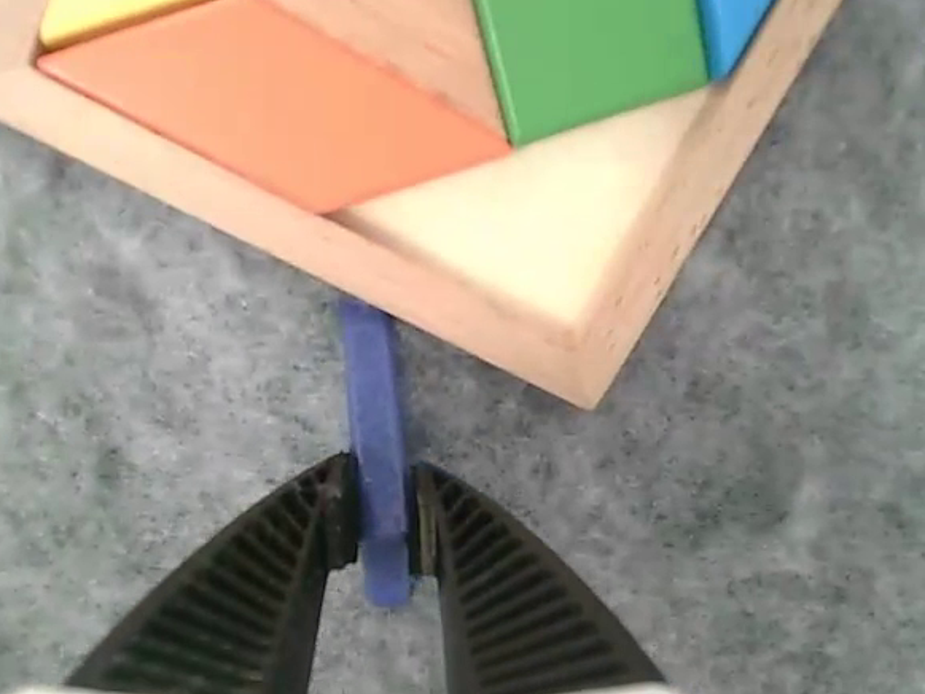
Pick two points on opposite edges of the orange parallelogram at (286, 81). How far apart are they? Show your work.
Real size ≈ 2.7 cm
Endpoints: (238, 174), (314, 29)
Size in pixels = sqrt((314 - 238)^2 + (174 - 29)^2) = 164 px
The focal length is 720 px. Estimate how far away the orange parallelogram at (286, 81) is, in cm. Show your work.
Depth = focal length * real size / size in pixels = 720 * 2.7 / 164 = 11.9 cm
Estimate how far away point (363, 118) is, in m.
0.12
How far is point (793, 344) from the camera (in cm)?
14.4
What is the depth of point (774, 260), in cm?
13.9
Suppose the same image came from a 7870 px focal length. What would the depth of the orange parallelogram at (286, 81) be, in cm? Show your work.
Depth = focal length * real size / size in pixels = 7870 * 2.7 / 164 = 129.6 cm
